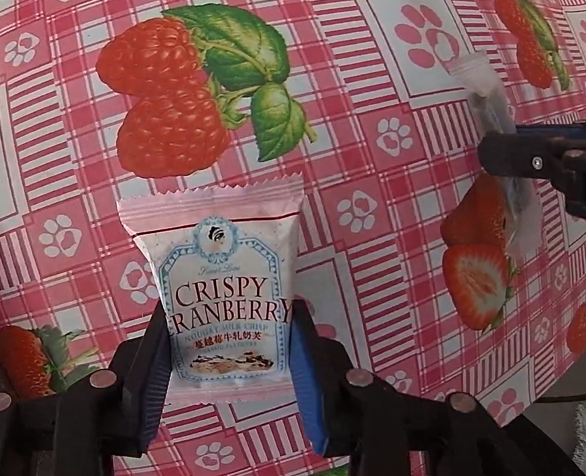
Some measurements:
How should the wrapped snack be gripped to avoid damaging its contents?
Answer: Gently, with light and even pressure.
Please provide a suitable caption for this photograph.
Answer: A robotic gripper closes around a wrapped confection while another gripper appears at the right.
At what distance from the camera does the pink Crispy Cranberry packet seen at column 221, row 283 appear?
Answer: The pink Crispy Cranberry packet seen at column 221, row 283 sits about 10.3 cm away.
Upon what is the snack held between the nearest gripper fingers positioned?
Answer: The snack is positioned on a tablecloth with a fruit and paw-print pattern.
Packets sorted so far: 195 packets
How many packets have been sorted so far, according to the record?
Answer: According to the record, 195 packets have been sorted so far.
